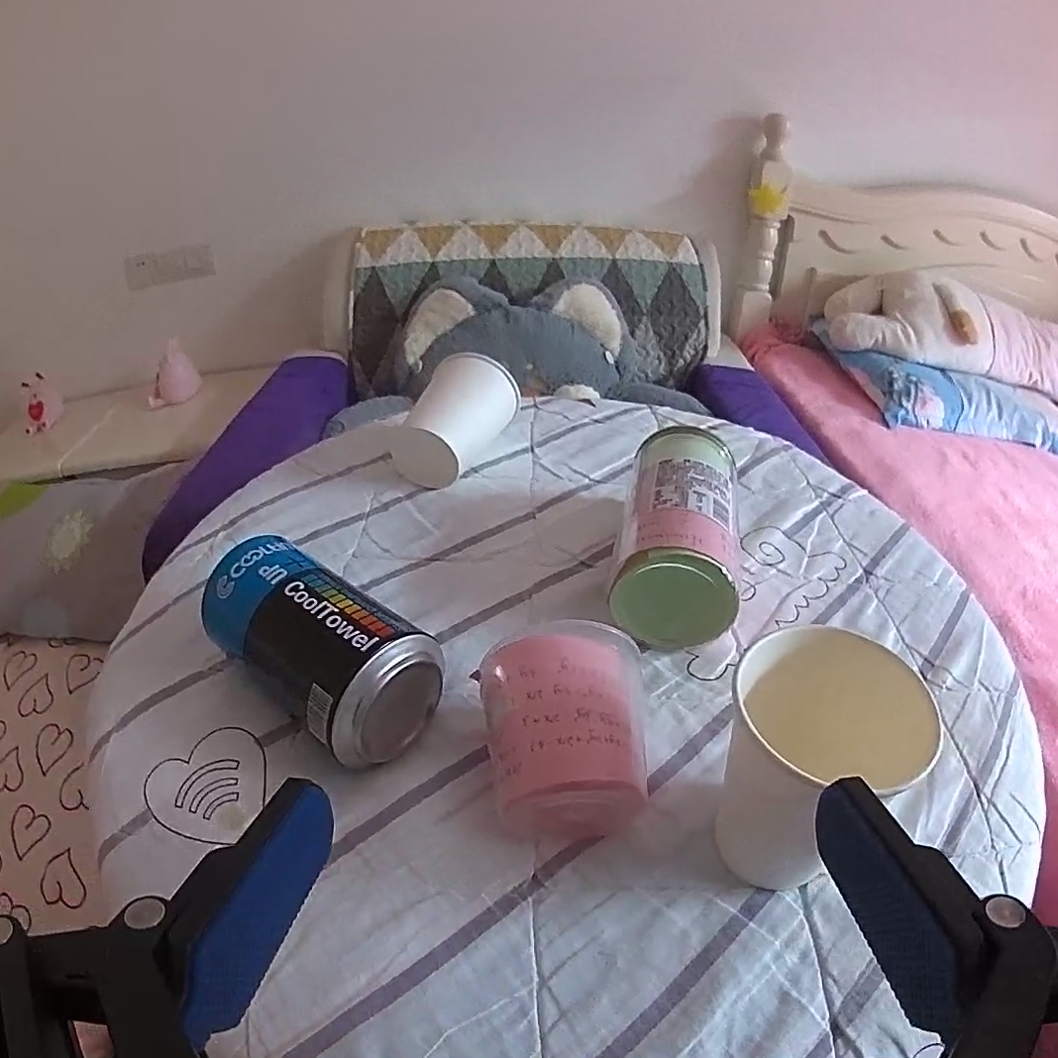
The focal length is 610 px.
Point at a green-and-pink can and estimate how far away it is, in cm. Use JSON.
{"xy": [679, 544], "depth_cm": 28.0}
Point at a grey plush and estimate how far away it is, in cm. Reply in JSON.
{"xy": [515, 341], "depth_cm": 91.7}
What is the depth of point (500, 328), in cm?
91.5
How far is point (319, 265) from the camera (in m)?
1.075
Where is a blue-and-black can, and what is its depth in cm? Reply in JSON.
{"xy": [327, 643], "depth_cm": 22.4}
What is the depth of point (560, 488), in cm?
42.4
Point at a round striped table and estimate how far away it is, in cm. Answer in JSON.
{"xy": [545, 1029], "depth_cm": 17.3}
